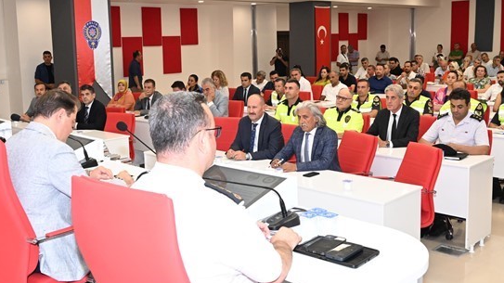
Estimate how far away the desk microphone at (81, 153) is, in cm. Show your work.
Edges: (72, 134), (94, 167)
Actual size across the view ≈ 26.6 cm
Apparent size = sqrt((94 - 72)^2 + (167 - 134)^2) = 40 px
Focal length ≈ 560 px
Distance from the camera = focal length * actual size / apparent size = 560 * 26.6 / 40 = 372.4 cm
